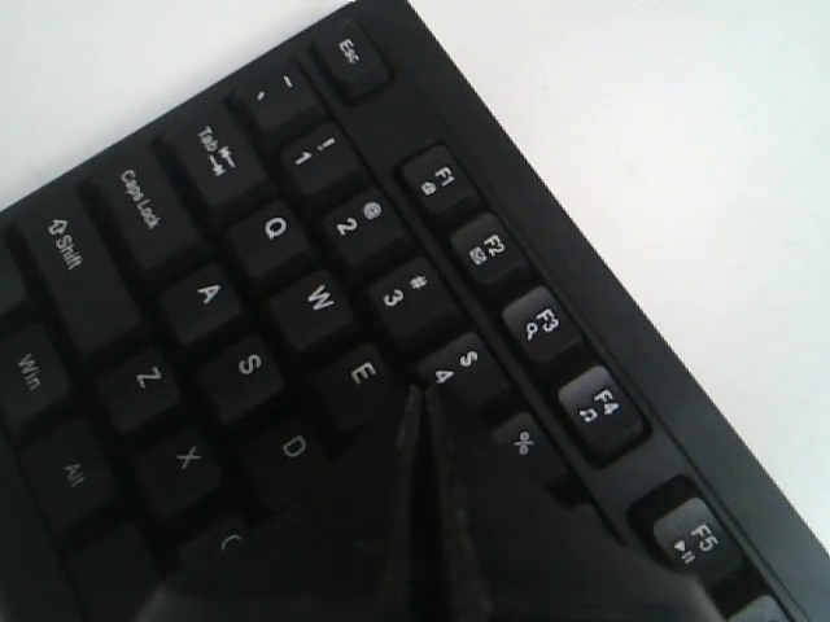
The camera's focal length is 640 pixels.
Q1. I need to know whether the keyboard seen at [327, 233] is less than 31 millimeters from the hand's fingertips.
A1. No

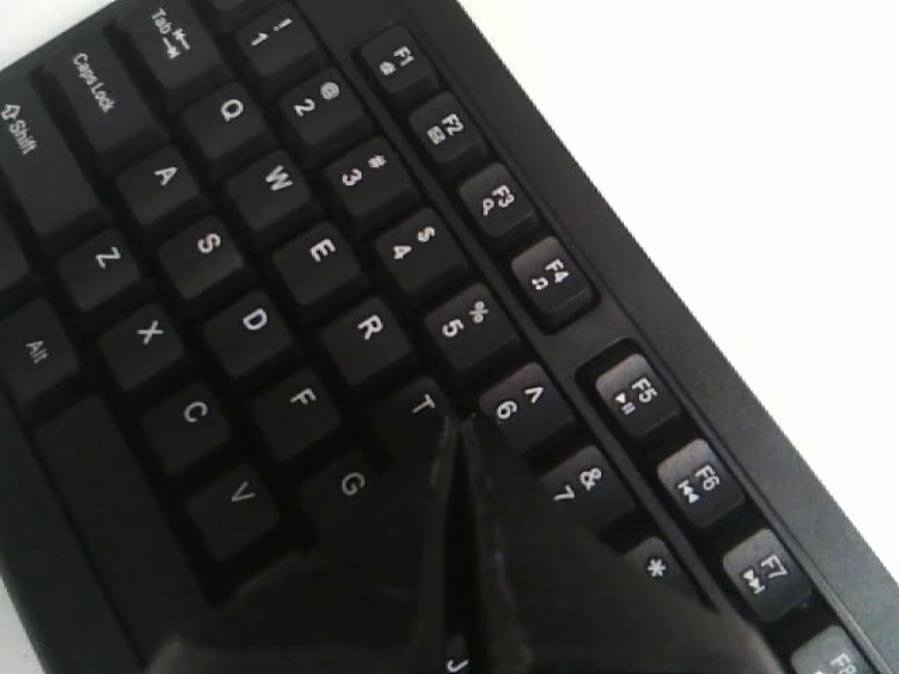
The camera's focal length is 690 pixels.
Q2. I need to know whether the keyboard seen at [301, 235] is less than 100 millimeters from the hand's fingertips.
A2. Yes

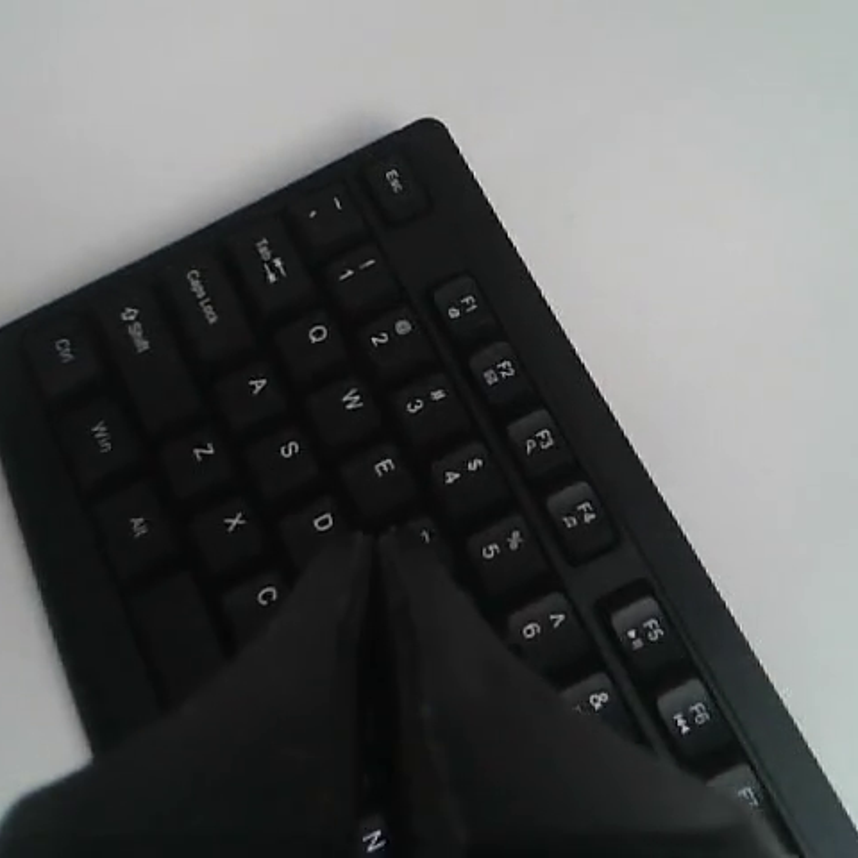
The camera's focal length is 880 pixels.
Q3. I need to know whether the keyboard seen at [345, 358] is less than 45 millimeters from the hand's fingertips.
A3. No

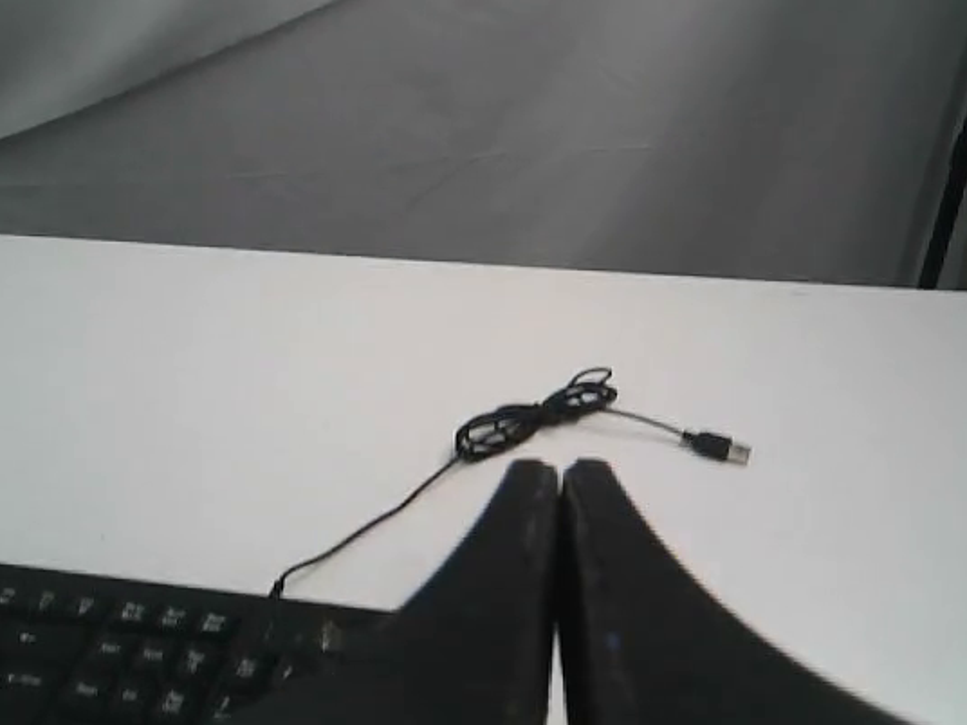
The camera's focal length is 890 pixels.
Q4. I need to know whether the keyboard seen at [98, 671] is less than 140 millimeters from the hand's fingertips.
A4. No

